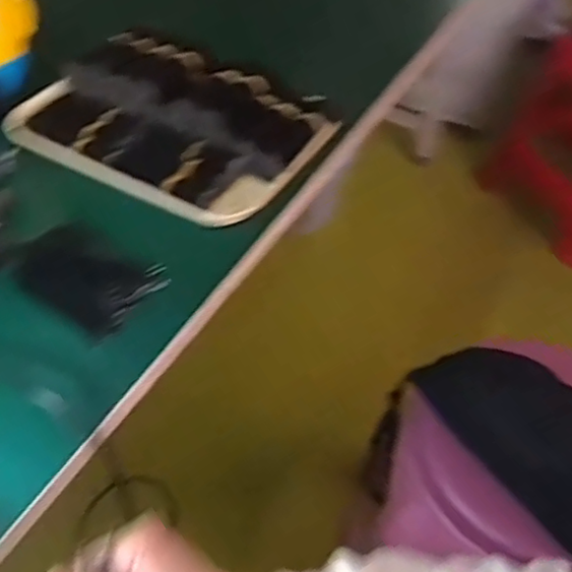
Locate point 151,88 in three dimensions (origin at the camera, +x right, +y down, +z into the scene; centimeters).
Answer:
(-14.0, -20.6, 69.3)

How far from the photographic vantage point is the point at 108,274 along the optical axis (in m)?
0.581

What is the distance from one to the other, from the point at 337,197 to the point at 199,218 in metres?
1.009

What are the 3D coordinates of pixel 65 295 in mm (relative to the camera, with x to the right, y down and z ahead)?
(-188, 8, 567)

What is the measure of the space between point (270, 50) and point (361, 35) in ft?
0.749

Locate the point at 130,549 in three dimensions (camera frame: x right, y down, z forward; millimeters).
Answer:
(-86, 145, 377)

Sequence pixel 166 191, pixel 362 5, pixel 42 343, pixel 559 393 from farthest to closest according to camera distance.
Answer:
pixel 362 5 → pixel 559 393 → pixel 166 191 → pixel 42 343

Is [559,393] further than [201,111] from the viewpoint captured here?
Yes

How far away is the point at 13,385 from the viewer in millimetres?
499

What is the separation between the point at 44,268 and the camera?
0.578 metres

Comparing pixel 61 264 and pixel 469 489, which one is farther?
pixel 469 489

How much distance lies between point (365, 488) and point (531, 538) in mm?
356

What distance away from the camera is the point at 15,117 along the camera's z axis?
69.2 centimetres

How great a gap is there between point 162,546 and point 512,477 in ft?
1.603

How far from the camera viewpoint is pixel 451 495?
751 millimetres

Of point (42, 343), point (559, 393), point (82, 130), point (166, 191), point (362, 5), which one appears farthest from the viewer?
point (362, 5)

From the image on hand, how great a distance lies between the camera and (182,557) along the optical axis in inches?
15.03

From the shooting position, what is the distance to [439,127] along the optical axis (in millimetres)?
1738

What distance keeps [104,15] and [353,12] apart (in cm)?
60.3

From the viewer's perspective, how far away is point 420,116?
171.2 cm

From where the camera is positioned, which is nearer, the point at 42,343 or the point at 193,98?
the point at 42,343

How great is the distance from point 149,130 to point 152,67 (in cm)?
7.4

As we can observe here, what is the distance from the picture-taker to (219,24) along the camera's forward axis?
1.598m
